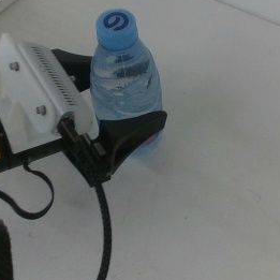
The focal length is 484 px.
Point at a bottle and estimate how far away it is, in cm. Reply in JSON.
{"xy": [126, 79], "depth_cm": 39.7}
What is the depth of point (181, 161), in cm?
48.3
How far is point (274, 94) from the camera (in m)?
0.523
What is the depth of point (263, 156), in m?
0.482
